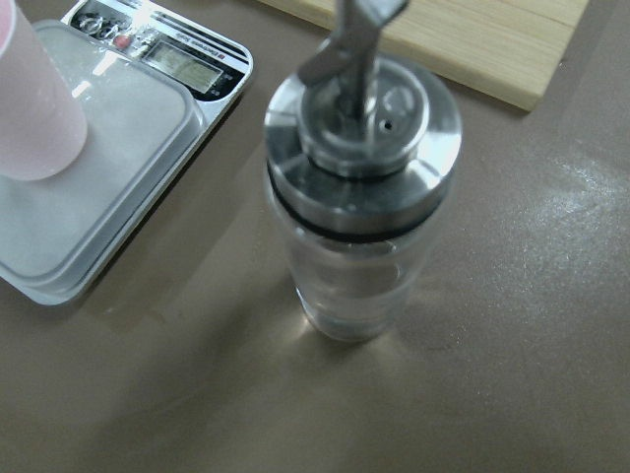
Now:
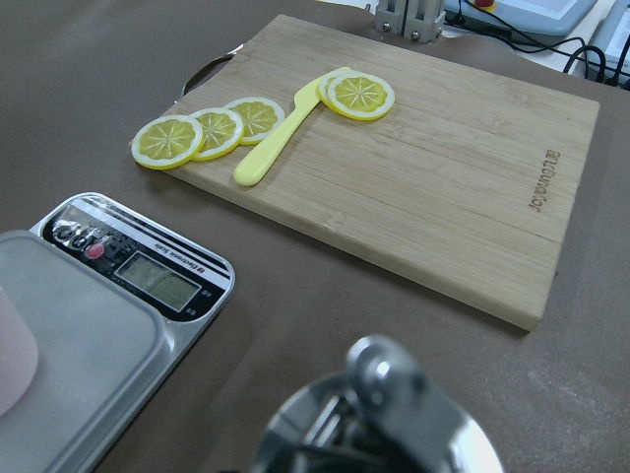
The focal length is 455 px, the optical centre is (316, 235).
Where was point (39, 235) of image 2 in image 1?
[69, 25]
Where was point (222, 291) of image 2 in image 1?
[242, 74]
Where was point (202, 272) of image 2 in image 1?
[222, 58]
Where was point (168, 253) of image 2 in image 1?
[190, 42]
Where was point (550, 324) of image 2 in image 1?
[551, 106]
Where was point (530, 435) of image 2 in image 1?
[516, 195]
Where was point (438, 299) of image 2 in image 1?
[446, 84]
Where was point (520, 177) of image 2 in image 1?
out of view
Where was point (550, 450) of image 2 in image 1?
[532, 207]
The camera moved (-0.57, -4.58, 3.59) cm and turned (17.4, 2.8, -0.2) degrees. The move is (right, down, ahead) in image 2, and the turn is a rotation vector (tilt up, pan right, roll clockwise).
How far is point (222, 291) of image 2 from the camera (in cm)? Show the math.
Match in image 1: (242, 74)
Lens distortion: small
Without the rotation = (242, 74) rotated by (-17.4, -2.8, 0.2) degrees = (224, 217)
Disparity in y = 217 - 291 = -74 px
Pixels from centre = 217 - 235 = -18 px
Depth = (focal length * move down - pixels from centre * move ahead) / disparity = (455 * (-4.58) - (-18) * 3.59) / (-74) = (-2083.9 - (-64.62)) / (-74) = -2019.28 / (-74) = 27.3 cm
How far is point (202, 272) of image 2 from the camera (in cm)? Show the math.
Match in image 1: (222, 58)
Lens distortion: small
Without the rotation = (222, 58) rotated by (-17.4, -2.8, 0.2) degrees = (206, 203)
Disparity in y = 203 - 272 = -69 px
Pixels from centre = 203 - 235 = -32 px
Depth = (focal length * move down - pixels from centre * move ahead) / disparity = (455 * (-4.58) - (-32) * 3.59) / (-69) = (-2083.9 - (-114.88)) / (-69) = -1969.02 / (-69) = 28.5 cm
